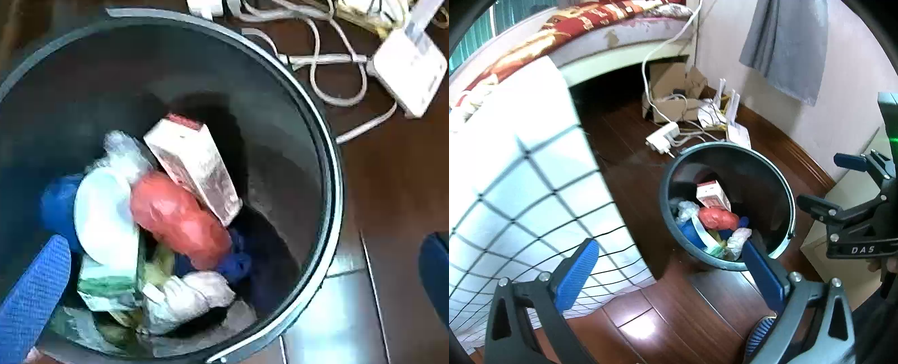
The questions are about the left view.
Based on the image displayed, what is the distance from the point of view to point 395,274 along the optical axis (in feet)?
1.584

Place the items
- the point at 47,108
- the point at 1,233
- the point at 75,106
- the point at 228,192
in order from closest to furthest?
the point at 1,233 → the point at 47,108 → the point at 75,106 → the point at 228,192

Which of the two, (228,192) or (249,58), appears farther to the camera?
(228,192)

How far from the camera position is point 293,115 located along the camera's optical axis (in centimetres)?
27.9

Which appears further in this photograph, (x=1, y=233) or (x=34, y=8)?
(x=34, y=8)

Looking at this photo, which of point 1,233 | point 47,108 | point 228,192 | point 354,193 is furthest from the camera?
point 354,193

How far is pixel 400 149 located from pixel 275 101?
330 mm

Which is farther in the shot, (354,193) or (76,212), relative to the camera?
(354,193)

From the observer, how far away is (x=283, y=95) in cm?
27.7

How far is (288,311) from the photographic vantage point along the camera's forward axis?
0.700 feet

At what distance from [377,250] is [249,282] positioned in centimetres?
20.3

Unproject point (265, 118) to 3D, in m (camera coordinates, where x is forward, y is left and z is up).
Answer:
(0.314, -0.031, 0.048)

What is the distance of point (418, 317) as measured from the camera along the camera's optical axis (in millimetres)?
465

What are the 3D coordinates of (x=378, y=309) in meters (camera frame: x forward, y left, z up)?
(0.465, -0.182, -0.161)

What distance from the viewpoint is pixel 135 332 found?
1.209ft

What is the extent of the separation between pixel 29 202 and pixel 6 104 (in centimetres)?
8.9

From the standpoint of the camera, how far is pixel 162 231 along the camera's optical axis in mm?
373

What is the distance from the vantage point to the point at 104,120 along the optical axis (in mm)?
361

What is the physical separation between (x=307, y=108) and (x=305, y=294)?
0.393 ft

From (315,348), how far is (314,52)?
410 millimetres

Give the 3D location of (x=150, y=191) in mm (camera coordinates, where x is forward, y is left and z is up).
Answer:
(372, 67, -9)

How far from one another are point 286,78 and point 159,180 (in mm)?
165

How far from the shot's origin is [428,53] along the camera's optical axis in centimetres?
57.3
